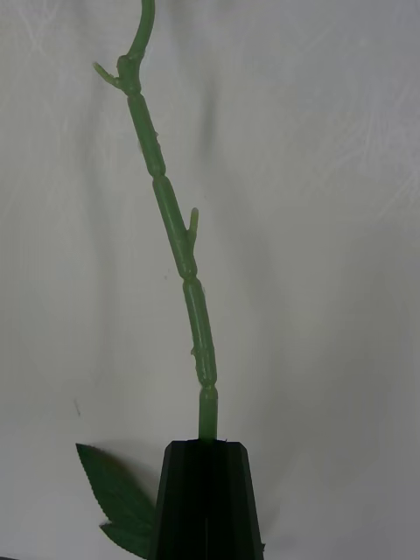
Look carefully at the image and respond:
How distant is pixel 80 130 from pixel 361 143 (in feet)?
0.45

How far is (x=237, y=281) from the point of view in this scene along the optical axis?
0.18 metres

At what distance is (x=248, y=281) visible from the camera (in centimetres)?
18.3

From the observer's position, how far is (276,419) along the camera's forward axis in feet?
0.66

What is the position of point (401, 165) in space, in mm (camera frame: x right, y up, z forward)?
(93, 56, 165)

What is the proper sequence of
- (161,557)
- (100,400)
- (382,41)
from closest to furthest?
1. (161,557)
2. (382,41)
3. (100,400)

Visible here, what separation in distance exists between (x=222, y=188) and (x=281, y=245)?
42 mm

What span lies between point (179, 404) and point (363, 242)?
13.7 cm

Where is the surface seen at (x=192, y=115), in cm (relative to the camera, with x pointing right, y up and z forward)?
(-0.8, 8.0, 16.4)

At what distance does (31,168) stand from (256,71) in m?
0.12

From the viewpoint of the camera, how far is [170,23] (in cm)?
15.5

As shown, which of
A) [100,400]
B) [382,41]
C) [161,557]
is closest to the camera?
[161,557]

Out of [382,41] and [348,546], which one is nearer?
[382,41]

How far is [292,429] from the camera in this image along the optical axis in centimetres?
20.3

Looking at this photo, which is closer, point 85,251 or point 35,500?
point 85,251

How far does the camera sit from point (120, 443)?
8.37 inches

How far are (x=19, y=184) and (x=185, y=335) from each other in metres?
0.12

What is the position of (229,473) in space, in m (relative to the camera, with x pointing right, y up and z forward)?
(0.006, -0.050, 0.089)

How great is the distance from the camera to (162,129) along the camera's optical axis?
167 millimetres

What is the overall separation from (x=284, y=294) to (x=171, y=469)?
0.11 m

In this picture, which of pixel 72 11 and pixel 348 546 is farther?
pixel 348 546

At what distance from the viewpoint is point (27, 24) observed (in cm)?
15.8

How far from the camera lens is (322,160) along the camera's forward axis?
0.17m
